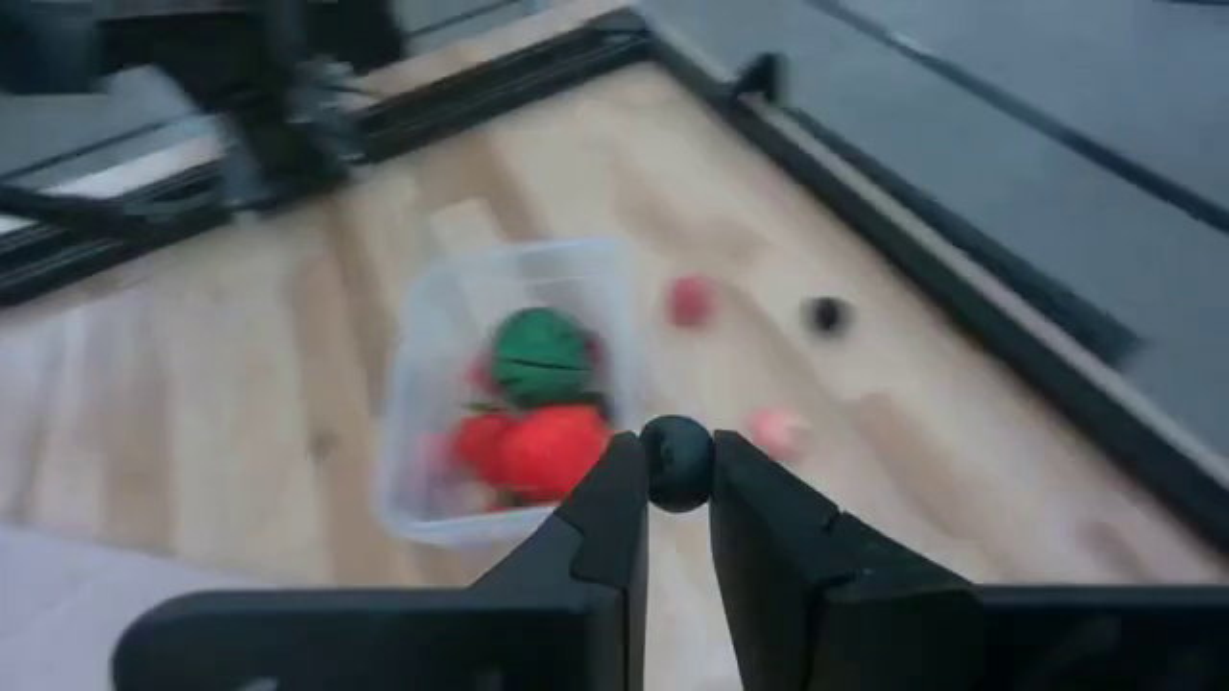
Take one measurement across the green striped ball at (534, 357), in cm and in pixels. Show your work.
Actual size ≈ 5.9 cm
Edges: (489, 361), (593, 352)
Size in the image = √((593 − 489)² + (361 − 352)²) = 104 px
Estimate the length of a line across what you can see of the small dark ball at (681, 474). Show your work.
Actual size ≈ 1.6 cm
Edges: (672, 415), (688, 511)
Size in the image = √((688 − 672)² + (511 − 415)²) = 97 px
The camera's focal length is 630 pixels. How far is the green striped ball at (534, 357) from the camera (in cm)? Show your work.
Depth = focal length × actual size / size in the image = 630 × 5.9 / 104 = 35.7 cm
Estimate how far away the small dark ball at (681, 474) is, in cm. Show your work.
Depth = focal length × actual size / size in the image = 630 × 1.6 / 97 = 10.4 cm
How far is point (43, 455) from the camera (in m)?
0.429
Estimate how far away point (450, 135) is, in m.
0.602
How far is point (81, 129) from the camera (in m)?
2.389
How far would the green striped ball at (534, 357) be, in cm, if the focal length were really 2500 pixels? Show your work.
Depth = focal length × actual size / size in the image = 2500 × 5.9 / 104 = 141.8 cm
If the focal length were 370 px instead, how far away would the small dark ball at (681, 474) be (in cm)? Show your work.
Depth = focal length × actual size / size in the image = 370 × 1.6 / 97 = 6.1 cm
